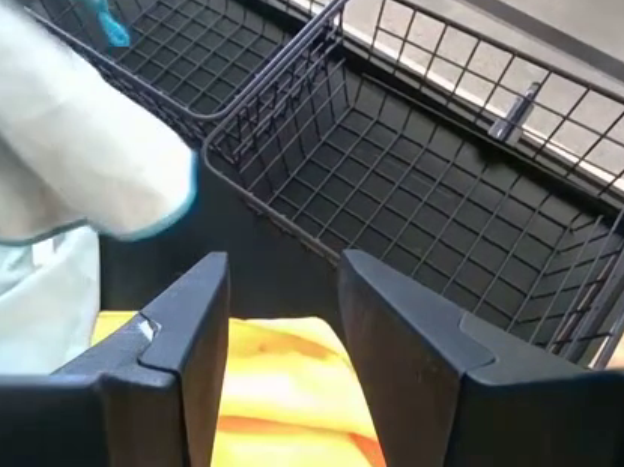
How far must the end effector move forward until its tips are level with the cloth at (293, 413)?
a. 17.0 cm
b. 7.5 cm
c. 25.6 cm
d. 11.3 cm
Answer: a. 17.0 cm
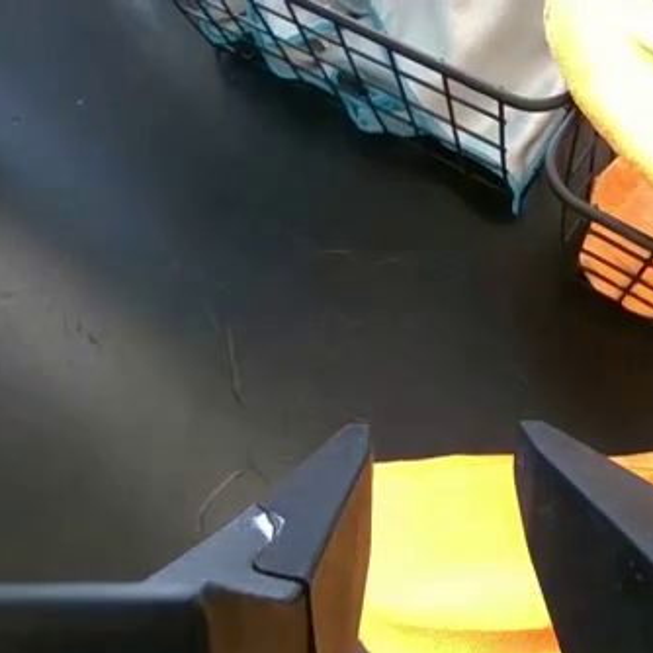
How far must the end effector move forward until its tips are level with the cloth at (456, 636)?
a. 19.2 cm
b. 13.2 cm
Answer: b. 13.2 cm
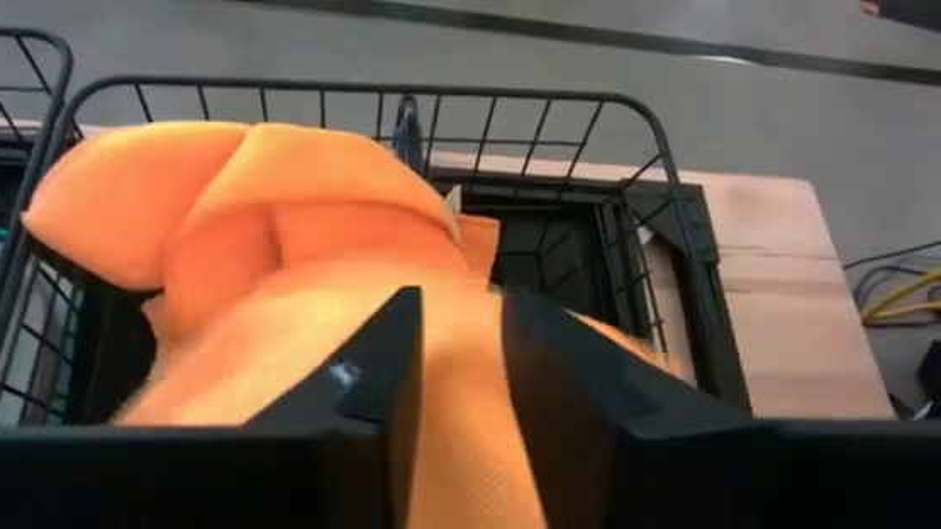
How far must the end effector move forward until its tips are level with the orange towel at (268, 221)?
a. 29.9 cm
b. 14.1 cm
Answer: b. 14.1 cm
